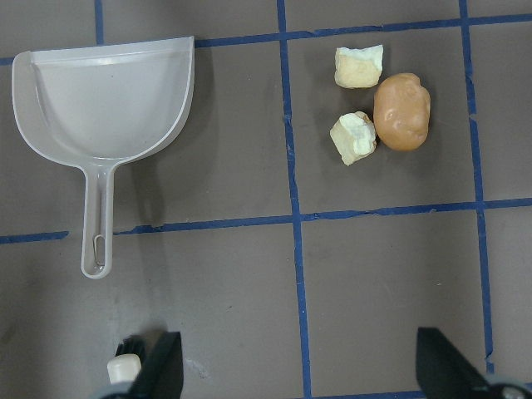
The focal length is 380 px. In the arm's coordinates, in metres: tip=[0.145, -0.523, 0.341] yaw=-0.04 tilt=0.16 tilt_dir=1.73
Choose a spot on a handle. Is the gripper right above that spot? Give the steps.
Handle: pixel (96, 247)
Where the gripper would land: (287, 260)
Gap right in the picture ≈ -0.216 m
Gap up in the picture ≈ 0.025 m
Picture right, in the arm's axes = (cos(yaw), sin(yaw)) = (cos(-0.04), sin(-0.04)) = (0.999, -0.040)
Picture up, in the arm's axes = (-sin(yaw), cos(yaw)) = (0.040, 0.999)
Move = gap right × picture right + gap up × picture up = -0.216 × (0.999, -0.040) + 0.025 × (0.040, 0.999) = (-0.215, 0.034) m
Goal = tip + move = (0.145, -0.523) + (-0.215, 0.034) = (-0.070, -0.489) m
Length of the move = √((-0.215)² + 0.034²) = 0.218 m
Lined up (within 0.02 m)? 0.218 ≥ 0.02, so no
